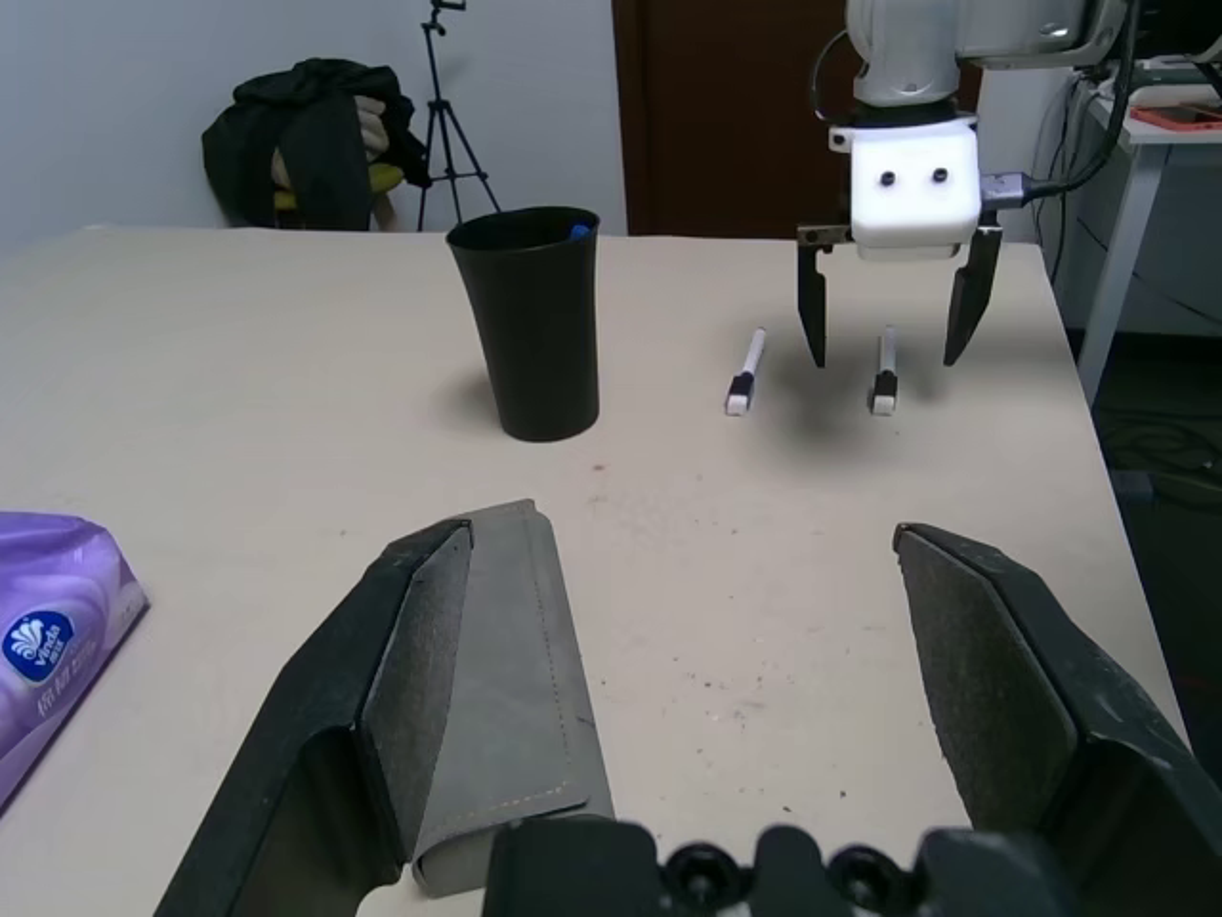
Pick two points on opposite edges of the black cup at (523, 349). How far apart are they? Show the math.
Real size ≈ 13.1 cm
Endpoints: (523, 211), (523, 440)
Size in the image = 440 − 211 = 229 px
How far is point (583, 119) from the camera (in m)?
2.138
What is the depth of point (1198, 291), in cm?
180.0
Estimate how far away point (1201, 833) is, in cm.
6.1
